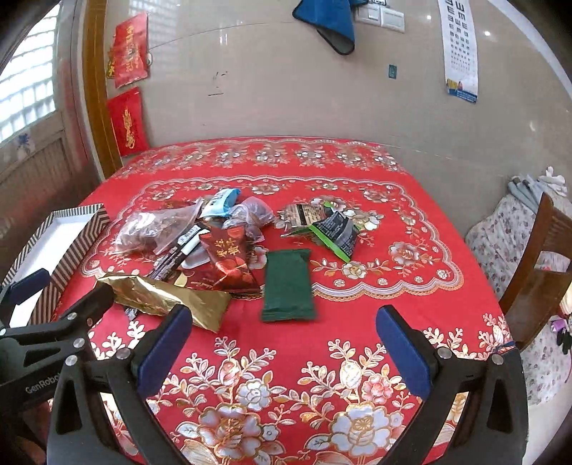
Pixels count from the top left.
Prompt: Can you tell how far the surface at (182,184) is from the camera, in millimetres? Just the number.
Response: 406

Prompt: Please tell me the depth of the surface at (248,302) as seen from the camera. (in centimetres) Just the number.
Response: 21.4

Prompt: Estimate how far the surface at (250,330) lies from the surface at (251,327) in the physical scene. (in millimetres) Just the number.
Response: 4

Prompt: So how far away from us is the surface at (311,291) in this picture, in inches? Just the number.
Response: 8.4

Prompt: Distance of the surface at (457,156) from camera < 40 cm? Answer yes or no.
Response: no

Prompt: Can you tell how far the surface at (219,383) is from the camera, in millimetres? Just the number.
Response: 150

